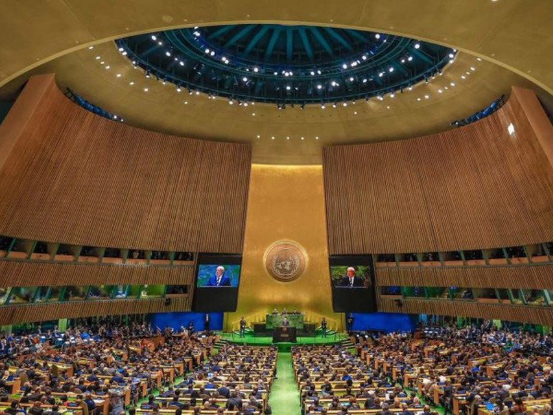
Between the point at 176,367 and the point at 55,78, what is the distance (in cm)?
1306

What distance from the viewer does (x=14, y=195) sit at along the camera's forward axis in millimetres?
15442

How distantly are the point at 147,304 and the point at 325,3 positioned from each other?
60.3ft

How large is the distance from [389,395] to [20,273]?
15003mm

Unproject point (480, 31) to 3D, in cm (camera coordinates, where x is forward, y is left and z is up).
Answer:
(977, -496, 428)

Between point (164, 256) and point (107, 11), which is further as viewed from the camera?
point (164, 256)

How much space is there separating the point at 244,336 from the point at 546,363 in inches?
600

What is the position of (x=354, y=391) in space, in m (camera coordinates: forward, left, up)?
(11.77, -2.31, -5.43)

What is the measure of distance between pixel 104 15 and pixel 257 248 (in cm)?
2015

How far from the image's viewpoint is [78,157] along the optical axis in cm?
1830

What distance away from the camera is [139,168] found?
21.3m

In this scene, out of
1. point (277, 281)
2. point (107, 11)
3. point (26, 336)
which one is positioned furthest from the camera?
point (277, 281)

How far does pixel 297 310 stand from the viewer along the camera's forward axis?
2735 cm

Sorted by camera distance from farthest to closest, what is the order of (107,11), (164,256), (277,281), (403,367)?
(277,281) → (164,256) → (403,367) → (107,11)

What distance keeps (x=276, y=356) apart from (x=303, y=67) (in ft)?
47.1

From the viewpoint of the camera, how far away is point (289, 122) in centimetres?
2334

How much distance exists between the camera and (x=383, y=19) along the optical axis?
9.79 meters

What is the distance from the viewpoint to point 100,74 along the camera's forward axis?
1754 cm

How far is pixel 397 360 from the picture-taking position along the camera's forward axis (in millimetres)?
15513

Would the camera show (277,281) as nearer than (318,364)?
No

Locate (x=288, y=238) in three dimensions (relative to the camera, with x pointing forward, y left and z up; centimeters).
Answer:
(2803, -86, -217)

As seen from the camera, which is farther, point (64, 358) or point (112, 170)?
point (112, 170)

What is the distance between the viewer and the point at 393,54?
1856 centimetres
